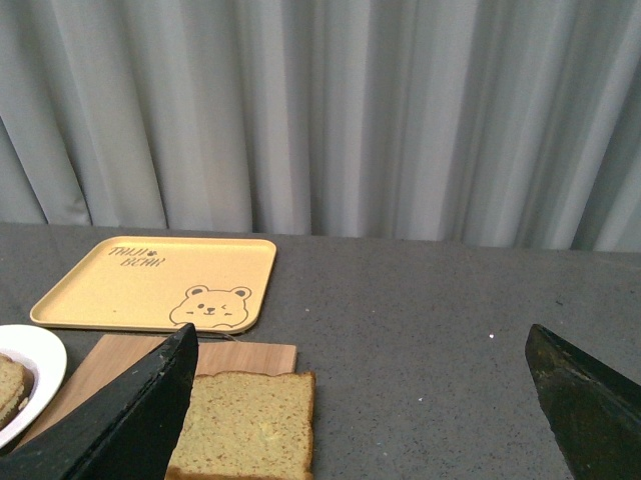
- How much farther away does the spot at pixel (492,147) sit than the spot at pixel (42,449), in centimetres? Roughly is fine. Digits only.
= 60
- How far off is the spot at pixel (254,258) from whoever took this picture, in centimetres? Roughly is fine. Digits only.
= 66
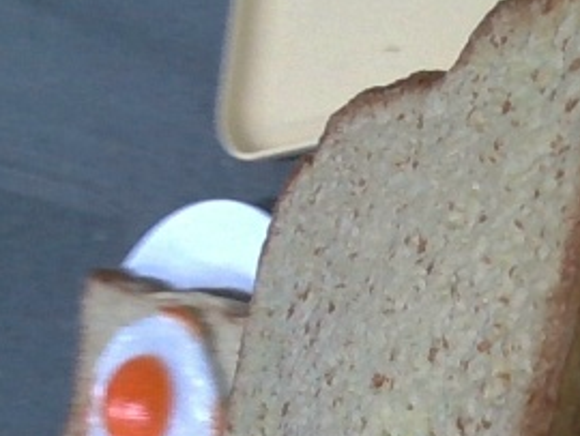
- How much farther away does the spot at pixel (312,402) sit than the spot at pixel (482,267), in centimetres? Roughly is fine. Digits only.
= 5
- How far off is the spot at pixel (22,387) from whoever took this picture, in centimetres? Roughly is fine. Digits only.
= 60
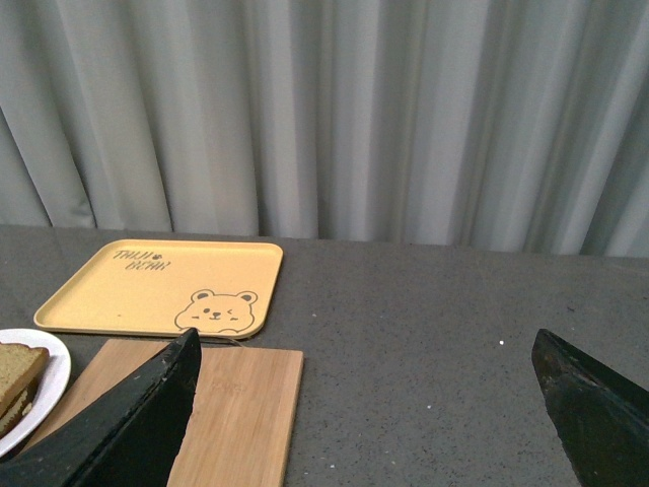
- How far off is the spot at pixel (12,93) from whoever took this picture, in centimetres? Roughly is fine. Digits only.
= 62
